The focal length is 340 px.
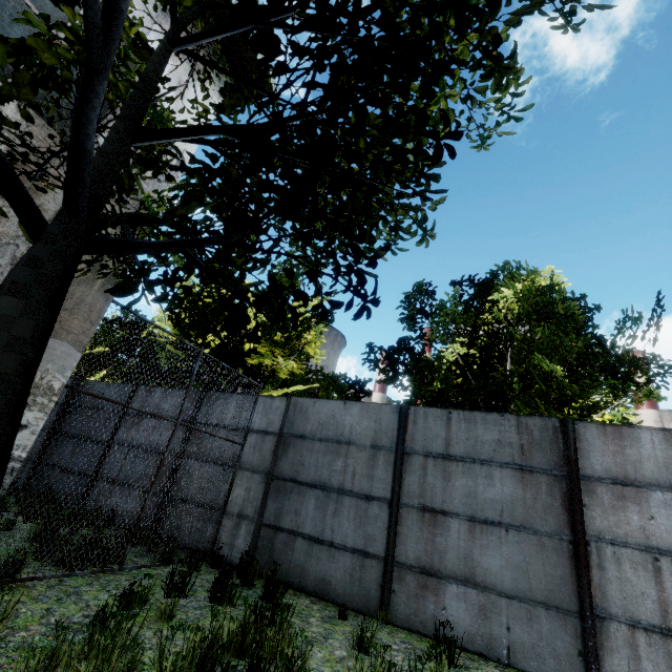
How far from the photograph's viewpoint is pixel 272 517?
7.18 meters

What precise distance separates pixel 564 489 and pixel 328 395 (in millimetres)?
8880

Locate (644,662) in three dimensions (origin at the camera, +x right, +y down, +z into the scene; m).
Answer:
(4.11, 4.35, 4.48)

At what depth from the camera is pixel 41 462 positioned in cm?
1080

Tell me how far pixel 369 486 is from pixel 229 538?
338cm

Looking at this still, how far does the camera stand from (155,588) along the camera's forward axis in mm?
5070

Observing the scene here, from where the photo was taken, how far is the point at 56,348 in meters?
4.52

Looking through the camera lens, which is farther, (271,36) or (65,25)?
(65,25)

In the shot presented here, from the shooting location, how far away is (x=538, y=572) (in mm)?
5227

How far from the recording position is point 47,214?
175 inches

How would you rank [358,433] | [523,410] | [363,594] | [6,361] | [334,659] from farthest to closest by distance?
[523,410]
[358,433]
[363,594]
[334,659]
[6,361]

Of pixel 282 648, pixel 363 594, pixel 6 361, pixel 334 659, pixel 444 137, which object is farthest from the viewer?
pixel 363 594

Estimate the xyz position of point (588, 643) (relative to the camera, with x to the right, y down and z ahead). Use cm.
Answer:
(352, 428, 469)

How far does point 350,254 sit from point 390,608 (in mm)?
5949

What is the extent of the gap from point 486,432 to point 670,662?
3486 millimetres

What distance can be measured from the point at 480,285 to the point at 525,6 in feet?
31.6

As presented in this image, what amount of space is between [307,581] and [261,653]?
2.88 metres

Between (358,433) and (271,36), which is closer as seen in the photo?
(271,36)

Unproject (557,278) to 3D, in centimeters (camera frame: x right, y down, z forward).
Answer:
(771, -200, 1173)

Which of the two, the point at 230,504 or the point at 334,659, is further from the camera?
the point at 230,504

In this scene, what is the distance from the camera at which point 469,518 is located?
5.86 m

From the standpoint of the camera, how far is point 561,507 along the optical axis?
545 cm

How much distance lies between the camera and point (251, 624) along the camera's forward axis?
369 cm
